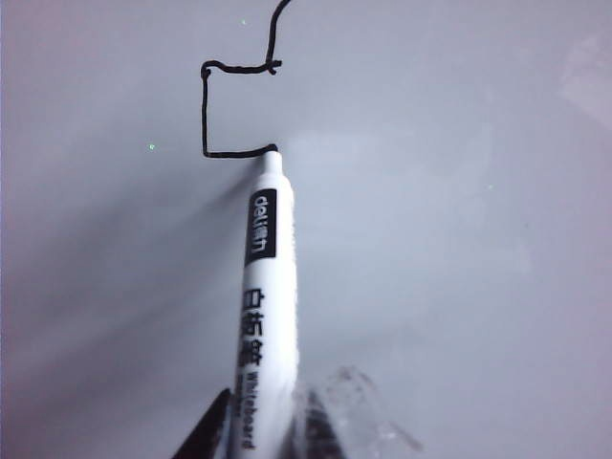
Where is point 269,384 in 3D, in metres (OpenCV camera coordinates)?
(-0.009, 0.033, 0.092)

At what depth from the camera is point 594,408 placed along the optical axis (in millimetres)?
190

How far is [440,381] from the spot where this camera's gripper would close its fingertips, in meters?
0.126

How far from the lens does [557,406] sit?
193 millimetres

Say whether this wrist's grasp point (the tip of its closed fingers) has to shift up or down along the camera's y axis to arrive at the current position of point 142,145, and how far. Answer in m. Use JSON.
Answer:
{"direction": "up", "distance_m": 0.068}

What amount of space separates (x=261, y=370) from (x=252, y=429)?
12mm

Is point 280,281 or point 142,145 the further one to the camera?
point 142,145

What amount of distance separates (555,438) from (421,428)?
0.061m

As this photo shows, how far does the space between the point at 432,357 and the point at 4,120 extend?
0.196 metres

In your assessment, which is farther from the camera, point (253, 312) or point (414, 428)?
point (414, 428)

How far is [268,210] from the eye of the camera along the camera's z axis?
133 millimetres

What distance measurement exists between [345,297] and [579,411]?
0.116m

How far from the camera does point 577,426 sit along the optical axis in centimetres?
19.7

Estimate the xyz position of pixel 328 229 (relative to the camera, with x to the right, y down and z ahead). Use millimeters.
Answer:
(7, 1, 174)

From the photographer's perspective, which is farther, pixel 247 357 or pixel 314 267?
pixel 314 267

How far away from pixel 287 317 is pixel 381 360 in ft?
0.343

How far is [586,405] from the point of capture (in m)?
0.190

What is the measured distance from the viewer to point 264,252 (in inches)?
4.73

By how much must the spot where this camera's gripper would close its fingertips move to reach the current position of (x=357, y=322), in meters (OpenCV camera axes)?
(0.029, 0.004, 0.094)

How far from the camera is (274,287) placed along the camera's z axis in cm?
11.1

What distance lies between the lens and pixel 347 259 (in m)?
0.179

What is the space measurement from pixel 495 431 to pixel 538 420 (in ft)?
0.067

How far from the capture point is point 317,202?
170mm

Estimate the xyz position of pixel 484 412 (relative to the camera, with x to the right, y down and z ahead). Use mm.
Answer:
(80, 85, 202)

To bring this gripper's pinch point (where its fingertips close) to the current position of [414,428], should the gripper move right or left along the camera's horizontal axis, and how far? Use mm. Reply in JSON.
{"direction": "right", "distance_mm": 60}
